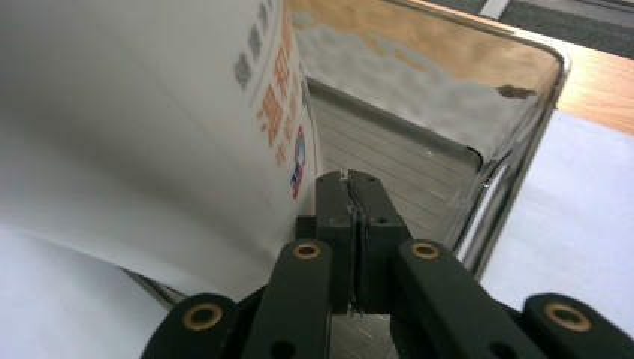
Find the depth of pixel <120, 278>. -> I'd say 17.3cm.
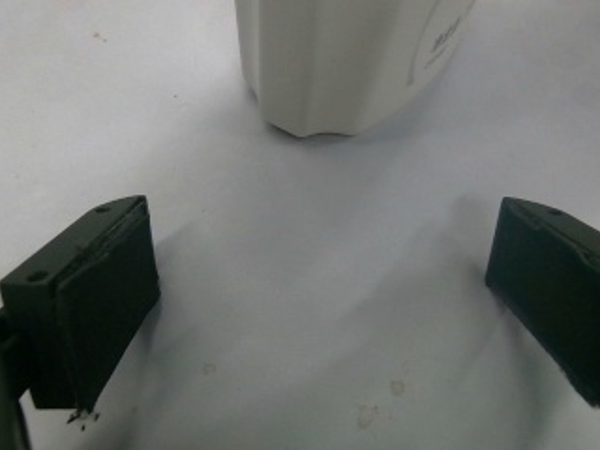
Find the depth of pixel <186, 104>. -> I'd say 12.4cm.
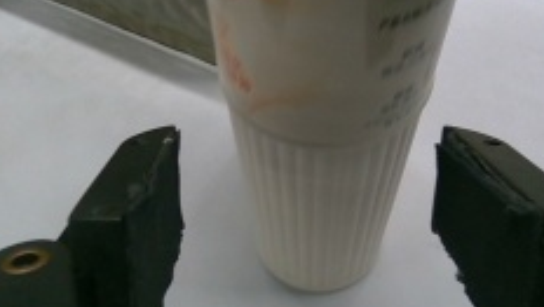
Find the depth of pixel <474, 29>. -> I'd say 29.1cm.
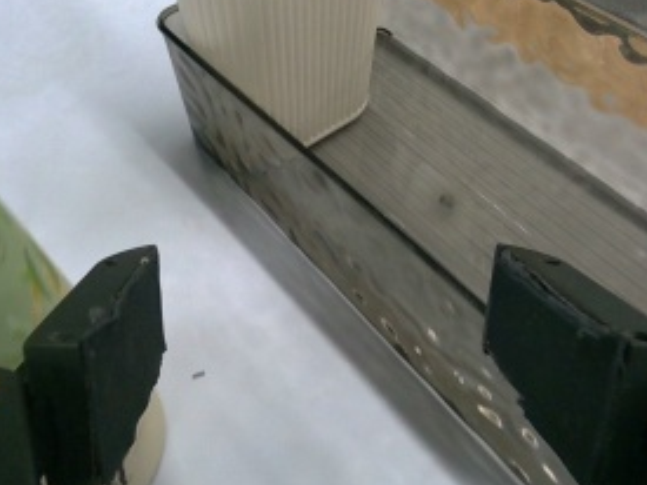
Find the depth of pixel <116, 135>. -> I'd say 29.2cm.
